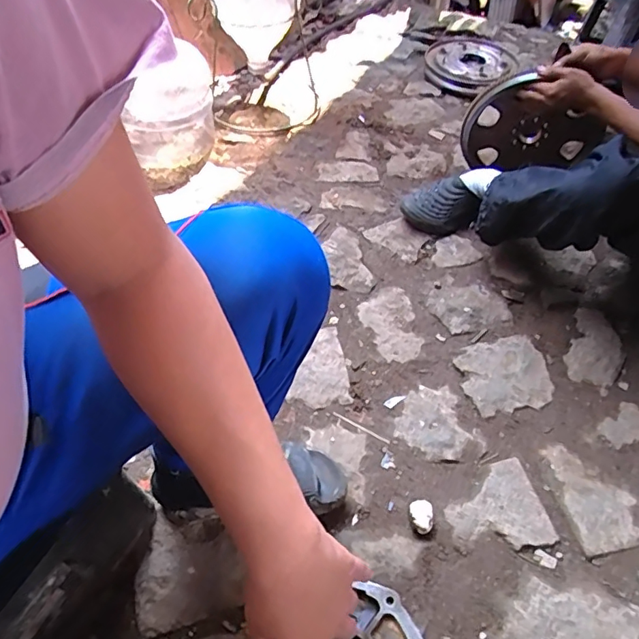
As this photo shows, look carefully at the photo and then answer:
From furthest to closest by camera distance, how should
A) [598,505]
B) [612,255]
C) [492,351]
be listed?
[612,255], [492,351], [598,505]

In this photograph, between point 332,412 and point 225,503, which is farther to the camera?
point 332,412

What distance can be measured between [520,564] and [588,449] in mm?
257

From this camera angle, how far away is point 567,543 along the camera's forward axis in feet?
2.61

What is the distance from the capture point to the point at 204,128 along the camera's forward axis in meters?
1.38

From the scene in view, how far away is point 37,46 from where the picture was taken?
219 mm

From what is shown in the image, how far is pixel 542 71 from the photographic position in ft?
3.39

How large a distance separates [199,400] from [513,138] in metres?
1.15

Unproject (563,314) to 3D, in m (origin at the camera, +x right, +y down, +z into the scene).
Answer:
(0.515, -0.011, 1.075)

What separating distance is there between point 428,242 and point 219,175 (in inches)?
22.73

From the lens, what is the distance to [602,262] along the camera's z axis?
115.7cm

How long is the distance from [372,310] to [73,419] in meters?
0.72

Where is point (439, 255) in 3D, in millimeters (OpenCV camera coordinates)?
(281, -149, 1190)

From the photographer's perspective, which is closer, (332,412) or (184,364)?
(184,364)

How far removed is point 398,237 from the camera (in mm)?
1208

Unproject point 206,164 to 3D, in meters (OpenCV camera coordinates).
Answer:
(-0.297, -0.409, 1.341)

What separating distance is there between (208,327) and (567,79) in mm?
987

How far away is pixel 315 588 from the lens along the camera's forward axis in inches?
15.13

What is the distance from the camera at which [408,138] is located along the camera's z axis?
147.7 cm

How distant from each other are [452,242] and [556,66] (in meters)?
0.41

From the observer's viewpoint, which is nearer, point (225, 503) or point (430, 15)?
point (225, 503)

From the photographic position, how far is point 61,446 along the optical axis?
0.45 metres

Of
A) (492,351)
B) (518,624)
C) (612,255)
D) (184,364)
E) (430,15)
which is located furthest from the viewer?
(430,15)
